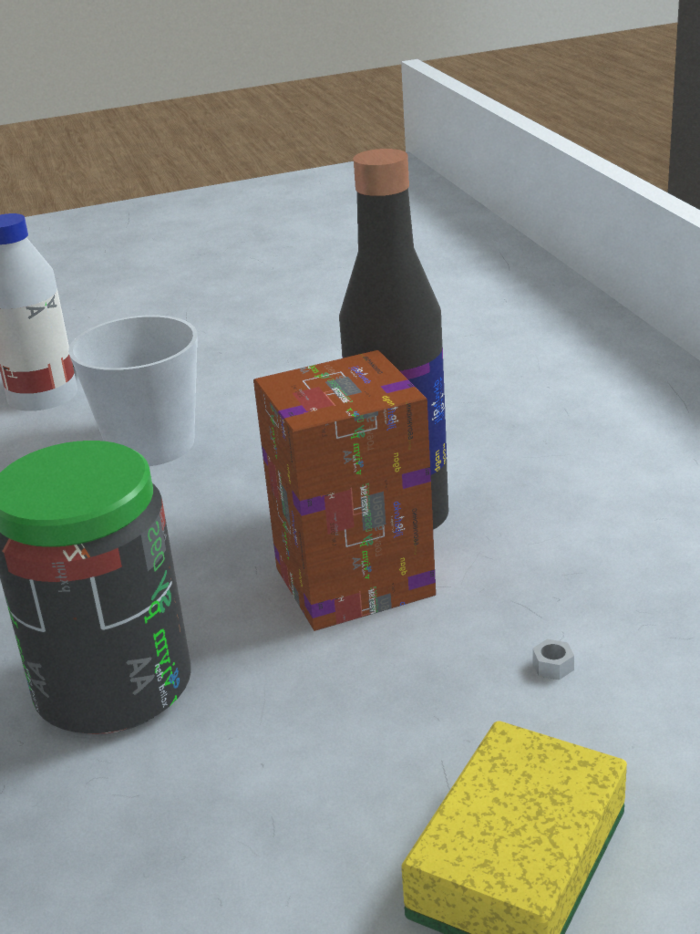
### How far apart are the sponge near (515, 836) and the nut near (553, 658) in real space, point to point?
Roughly 15.9 centimeters

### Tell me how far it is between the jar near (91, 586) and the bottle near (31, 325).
Roughly 39.4 centimeters

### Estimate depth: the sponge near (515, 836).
Roughly 52.1 centimeters

